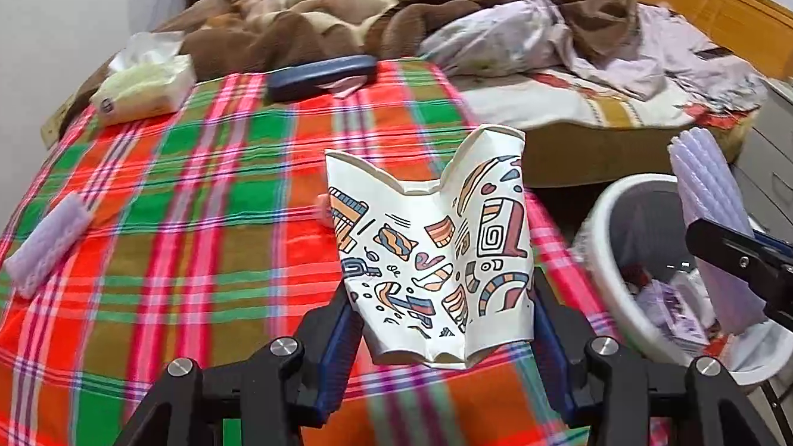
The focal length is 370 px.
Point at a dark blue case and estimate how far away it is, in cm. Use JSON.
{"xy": [320, 76], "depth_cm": 40.7}
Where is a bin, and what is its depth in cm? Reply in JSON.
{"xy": [606, 228], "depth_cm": 27.4}
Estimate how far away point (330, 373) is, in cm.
7.3
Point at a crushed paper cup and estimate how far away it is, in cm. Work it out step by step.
Location: (436, 252)
Edge pixels: (341, 268), (529, 237)
Size in pixels = √((529 - 341)² + (268 - 237)²) = 191 px
Actual size ≈ 5.6 cm
Distance = focal length × actual size / size in pixels = 370 × 5.6 / 191 = 10.8 cm
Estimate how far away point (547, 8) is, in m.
0.873
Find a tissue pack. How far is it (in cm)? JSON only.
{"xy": [144, 85], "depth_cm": 32.9}
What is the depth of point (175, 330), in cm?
17.1
